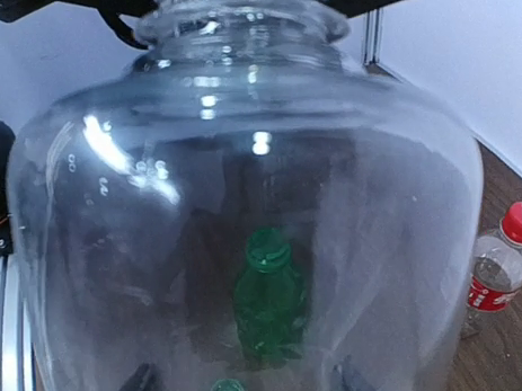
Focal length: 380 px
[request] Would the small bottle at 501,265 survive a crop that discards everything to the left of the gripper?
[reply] Yes
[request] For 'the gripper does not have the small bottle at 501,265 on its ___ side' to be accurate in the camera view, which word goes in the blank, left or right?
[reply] Left
